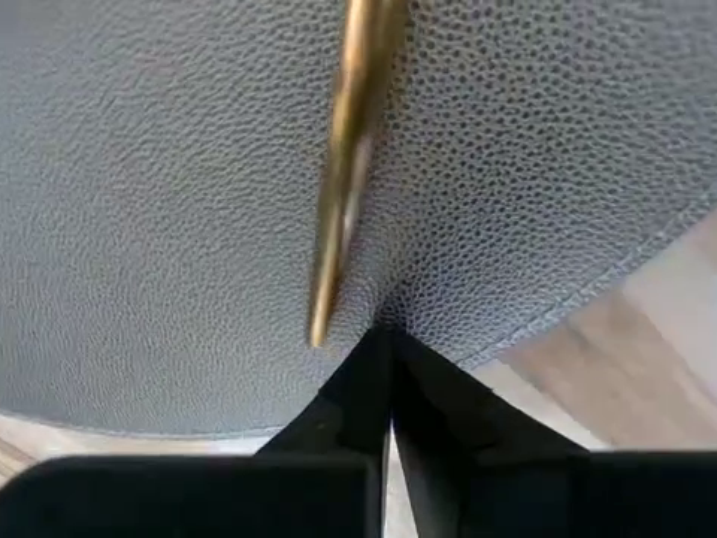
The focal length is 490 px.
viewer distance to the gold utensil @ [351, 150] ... 9.0 cm.
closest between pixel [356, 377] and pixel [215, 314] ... Pixel [356, 377].
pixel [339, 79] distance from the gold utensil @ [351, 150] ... 1.2 cm.
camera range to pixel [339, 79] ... 8.4 cm.
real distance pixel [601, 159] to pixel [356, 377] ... 5.5 cm.
